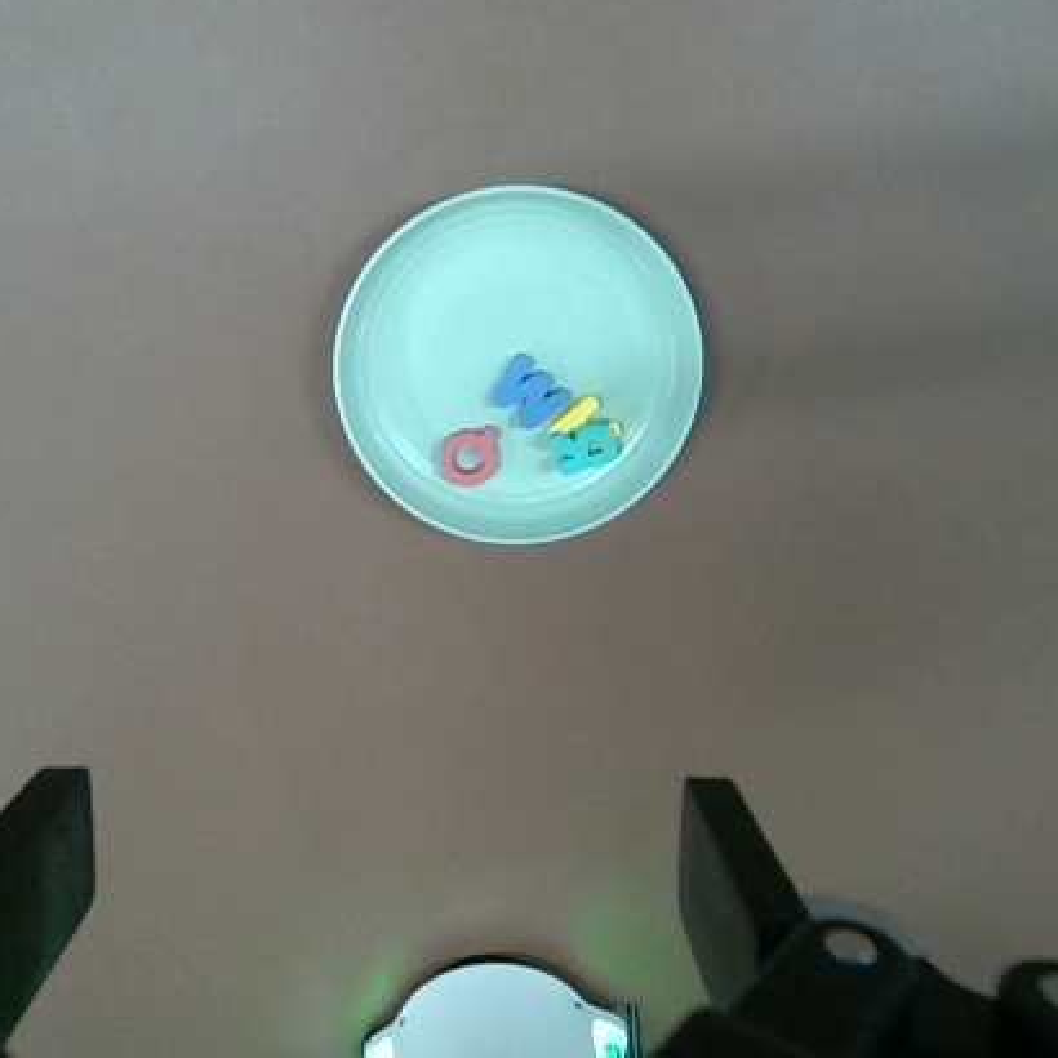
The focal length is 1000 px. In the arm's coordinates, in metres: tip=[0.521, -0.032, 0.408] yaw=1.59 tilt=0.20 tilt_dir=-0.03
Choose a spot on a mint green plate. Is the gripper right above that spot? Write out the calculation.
Mint green plate: at (514, 269)
Where the gripper would land: (438, 350)
Offset right in the picture ≈ 0.043 m
Offset up in the picture ≈ 0.043 m
Picture right, in the arm's axes = (cos(yaw), sin(yaw)) = (cos(1.59), sin(1.59)) = (-0.019, 1.000)
Picture up, in the arm's axes = (-sin(yaw), cos(yaw)) = (-1.000, -0.019)
Move = offset right · picture right + offset up · picture up = 0.043 · (-0.019, 1.000) + 0.043 · (-1.000, -0.019) = (-0.044, 0.042) m
New position = tip + move = (0.521, -0.032) + (-0.044, 0.042) = (0.477, 0.010) m
Distance to move = √((-0.044)² + 0.042²) = 0.061 m
Lined up (within 0.02 m)? 0.061 ≥ 0.02, so no
